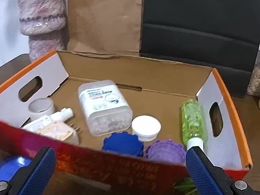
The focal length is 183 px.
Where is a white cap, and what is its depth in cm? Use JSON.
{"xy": [145, 127], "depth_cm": 24.8}
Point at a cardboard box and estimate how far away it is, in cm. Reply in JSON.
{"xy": [112, 163], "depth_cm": 15.4}
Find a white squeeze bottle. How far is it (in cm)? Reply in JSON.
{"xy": [55, 117], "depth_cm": 25.0}
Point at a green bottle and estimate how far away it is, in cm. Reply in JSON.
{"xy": [193, 122], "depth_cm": 23.6}
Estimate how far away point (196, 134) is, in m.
0.22
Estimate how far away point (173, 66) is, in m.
0.32
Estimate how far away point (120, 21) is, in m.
0.39
